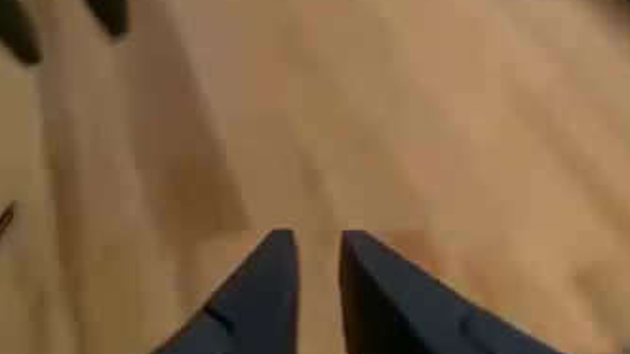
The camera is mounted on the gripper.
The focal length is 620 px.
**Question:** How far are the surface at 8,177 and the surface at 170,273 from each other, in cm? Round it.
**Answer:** About 10 centimetres.

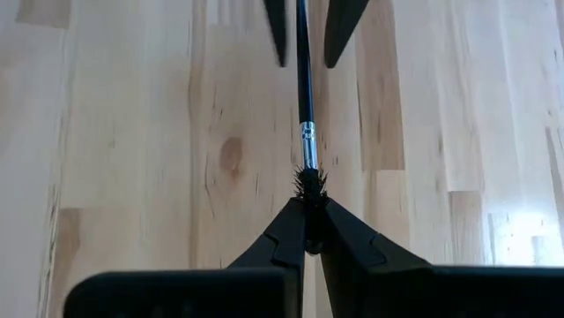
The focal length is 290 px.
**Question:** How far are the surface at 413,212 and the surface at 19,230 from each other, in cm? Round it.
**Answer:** About 29 centimetres.

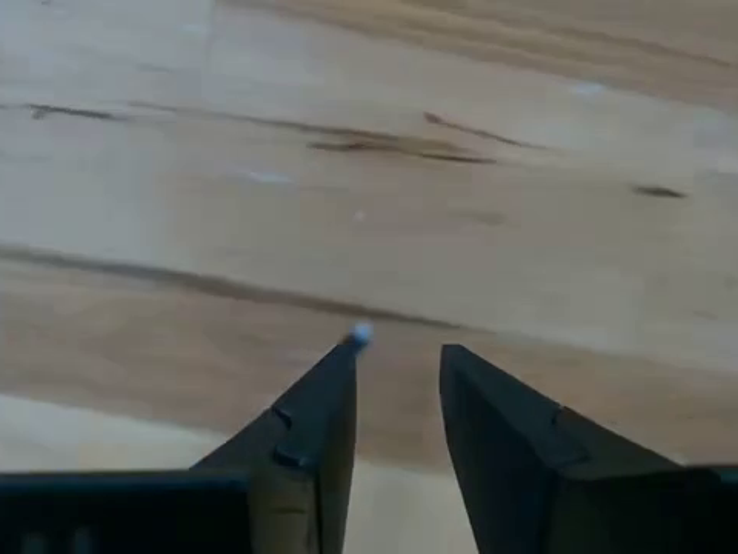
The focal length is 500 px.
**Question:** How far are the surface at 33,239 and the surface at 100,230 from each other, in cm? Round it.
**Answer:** About 2 centimetres.

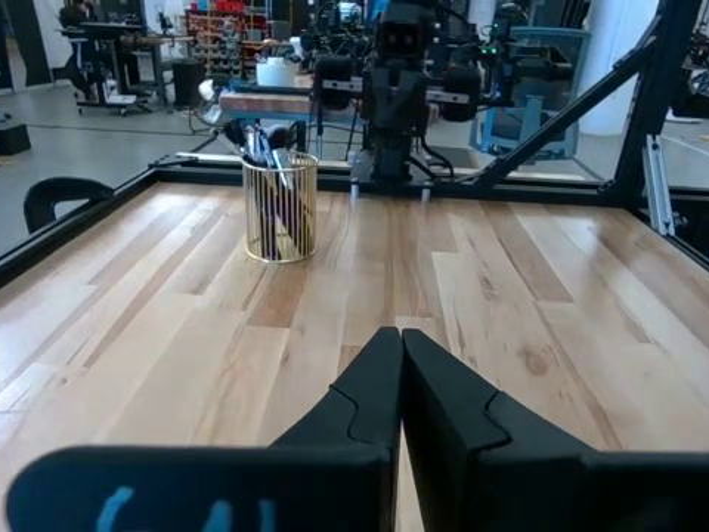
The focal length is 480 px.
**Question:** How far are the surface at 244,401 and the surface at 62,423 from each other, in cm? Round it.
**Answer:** About 11 centimetres.

